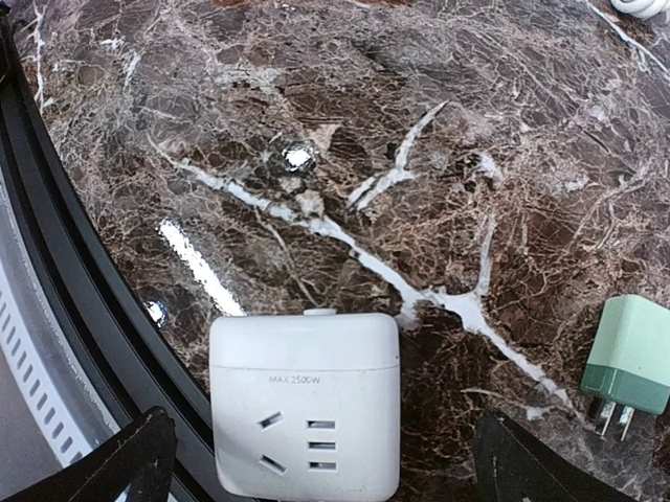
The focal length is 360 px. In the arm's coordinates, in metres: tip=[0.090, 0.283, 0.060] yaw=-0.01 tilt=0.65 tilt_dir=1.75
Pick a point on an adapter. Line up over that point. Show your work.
Adapter: pixel (306, 386)
Spot straight below the gripper: (326, 434)
Error right in the picture ≈ -0.005 m
Error up in the picture ≈ 0.016 m
Picture right, in the arm's axes = (cos(yaw), sin(yaw)) = (cos(-0.01), sin(-0.01)) = (1.000, -0.010)
Picture up, in the arm's axes = (-sin(yaw), cos(yaw)) = (0.010, 1.000)
Move = error right × picture right + error up × picture up = -0.005 × (1.000, -0.010) + 0.016 × (0.010, 1.000) = (-0.005, 0.016) m
Target = tip + move = (0.090, 0.283) + (-0.005, 0.016) = (0.085, 0.299) m
Length of the move = √((-0.005)² + 0.016²) = 0.017 m
Lined up to begin with (within 0.02 m)? 0.017 < 0.02, so yes
